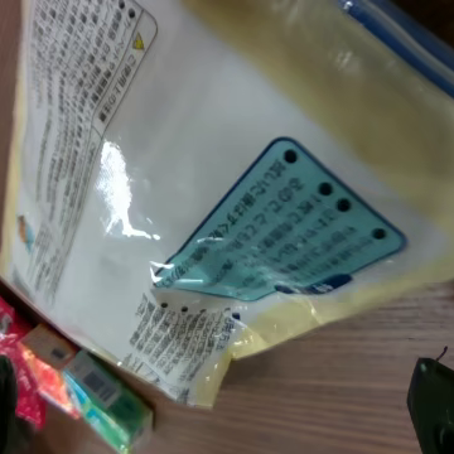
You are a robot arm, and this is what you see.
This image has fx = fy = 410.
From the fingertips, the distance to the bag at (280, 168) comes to 5.1 cm.
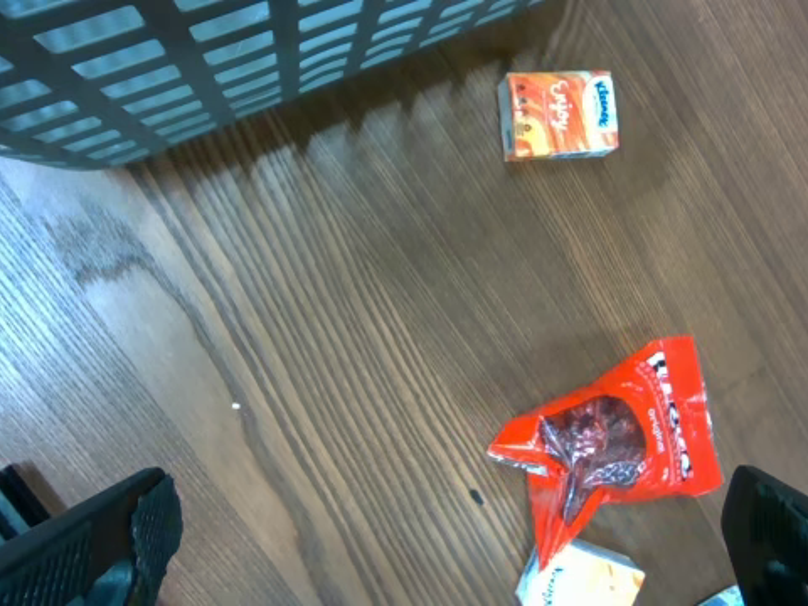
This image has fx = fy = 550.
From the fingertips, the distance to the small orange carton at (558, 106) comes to 30.9 cm.
